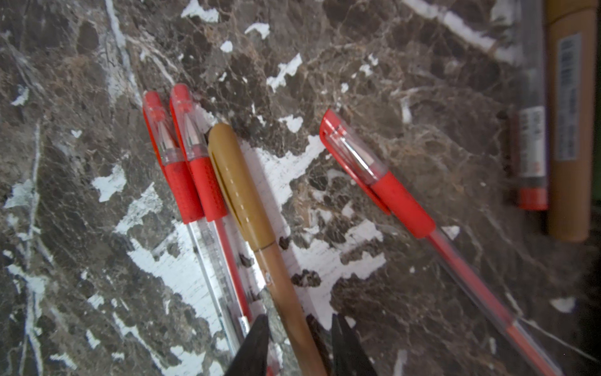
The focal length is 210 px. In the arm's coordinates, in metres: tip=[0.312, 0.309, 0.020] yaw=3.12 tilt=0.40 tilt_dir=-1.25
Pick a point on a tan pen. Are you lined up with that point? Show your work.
Tan pen: pixel (282, 279)
Spot straight below the gripper: (311, 293)
Offset right in the image ≈ -0.013 m
Offset up in the image ≈ 0.010 m
Image right, in the arm's axes = (cos(yaw), sin(yaw)) = (cos(3.12), sin(3.12)) = (-1.000, 0.022)
Image up, in the arm's axes = (-sin(yaw), cos(yaw)) = (-0.022, -1.000)
Move = offset right × image right + offset up × image up = -0.013 × (-1.000, 0.022) + 0.010 × (-0.022, -1.000) = (0.013, -0.010) m
Target = tip + move = (0.312, 0.309) + (0.013, -0.010) = (0.325, 0.299) m
Distance to move = √(0.013² + (-0.010)²) = 0.016 m
Lined up (within 0.02 m)? 0.016 < 0.02, so yes
